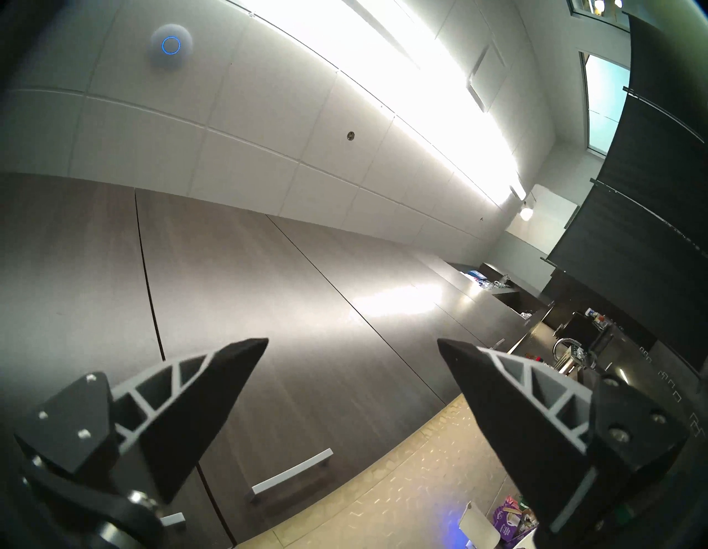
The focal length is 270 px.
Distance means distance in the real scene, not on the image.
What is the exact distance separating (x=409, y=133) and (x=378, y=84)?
0.598m

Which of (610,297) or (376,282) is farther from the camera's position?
(610,297)

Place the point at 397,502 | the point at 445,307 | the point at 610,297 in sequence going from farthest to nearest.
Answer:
the point at 610,297 > the point at 445,307 > the point at 397,502

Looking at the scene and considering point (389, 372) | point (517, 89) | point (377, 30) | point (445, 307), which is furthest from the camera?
point (517, 89)

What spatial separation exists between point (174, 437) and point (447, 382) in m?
0.662

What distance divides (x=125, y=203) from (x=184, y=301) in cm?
42.1

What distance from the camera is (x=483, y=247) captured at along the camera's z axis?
5.301 meters

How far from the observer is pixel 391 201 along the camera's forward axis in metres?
2.684

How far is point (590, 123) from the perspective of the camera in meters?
3.772

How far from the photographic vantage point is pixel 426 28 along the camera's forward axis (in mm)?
1690

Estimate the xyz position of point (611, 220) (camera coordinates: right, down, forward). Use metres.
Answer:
(2.458, -0.514, 2.128)

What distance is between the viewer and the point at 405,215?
9.786 feet

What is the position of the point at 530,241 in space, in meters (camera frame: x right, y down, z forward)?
(3.642, -0.682, 5.172)

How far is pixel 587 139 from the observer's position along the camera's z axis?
421.8 cm

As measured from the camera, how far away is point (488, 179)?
3.750 metres

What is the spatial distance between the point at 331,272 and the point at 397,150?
73.57 inches

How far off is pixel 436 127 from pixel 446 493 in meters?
2.748

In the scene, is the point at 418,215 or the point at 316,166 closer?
the point at 316,166

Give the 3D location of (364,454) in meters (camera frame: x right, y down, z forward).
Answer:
(0.017, 0.258, 0.365)

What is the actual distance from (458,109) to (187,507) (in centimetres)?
318.1

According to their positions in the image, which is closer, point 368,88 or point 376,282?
point 376,282

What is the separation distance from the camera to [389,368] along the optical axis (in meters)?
0.567

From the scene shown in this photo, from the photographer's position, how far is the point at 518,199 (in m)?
5.098
